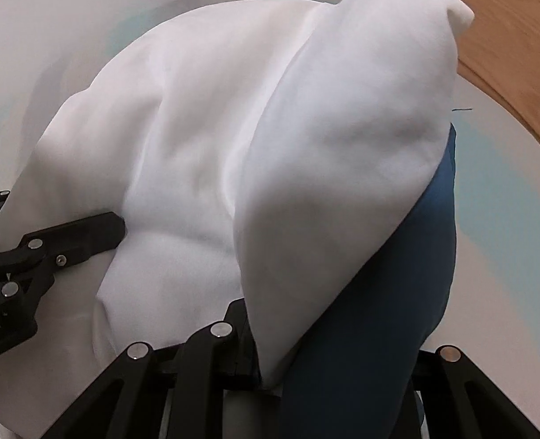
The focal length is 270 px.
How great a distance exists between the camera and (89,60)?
551 mm

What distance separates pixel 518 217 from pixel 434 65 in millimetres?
320

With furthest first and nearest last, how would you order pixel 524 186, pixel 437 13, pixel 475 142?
pixel 475 142
pixel 524 186
pixel 437 13

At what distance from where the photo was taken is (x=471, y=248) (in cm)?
22.8

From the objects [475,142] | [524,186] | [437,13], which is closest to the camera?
[437,13]

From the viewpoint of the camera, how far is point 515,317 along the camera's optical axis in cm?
18.0

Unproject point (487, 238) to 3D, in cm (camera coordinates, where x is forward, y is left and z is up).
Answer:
(22.7, -23.3, -2.2)

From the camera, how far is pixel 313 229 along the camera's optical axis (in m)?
0.055

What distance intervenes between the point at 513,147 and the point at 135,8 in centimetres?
107.4

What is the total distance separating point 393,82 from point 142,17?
0.922m

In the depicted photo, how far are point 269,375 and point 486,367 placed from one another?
9.50 inches

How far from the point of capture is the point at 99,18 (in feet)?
1.947

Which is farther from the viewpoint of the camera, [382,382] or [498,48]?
[498,48]

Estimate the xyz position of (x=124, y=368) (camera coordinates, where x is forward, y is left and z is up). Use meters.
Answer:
(0.058, 0.040, -0.040)

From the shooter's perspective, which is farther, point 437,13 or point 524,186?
point 524,186

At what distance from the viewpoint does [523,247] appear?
0.210m

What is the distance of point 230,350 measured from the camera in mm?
73

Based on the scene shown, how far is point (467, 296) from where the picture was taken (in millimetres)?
206

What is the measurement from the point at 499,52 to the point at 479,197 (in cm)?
28.0

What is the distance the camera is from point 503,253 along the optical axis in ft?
0.703

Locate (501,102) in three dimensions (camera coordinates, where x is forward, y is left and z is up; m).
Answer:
(0.307, -0.387, 0.200)

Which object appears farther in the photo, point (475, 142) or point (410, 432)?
point (475, 142)

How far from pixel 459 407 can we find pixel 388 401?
0.019m
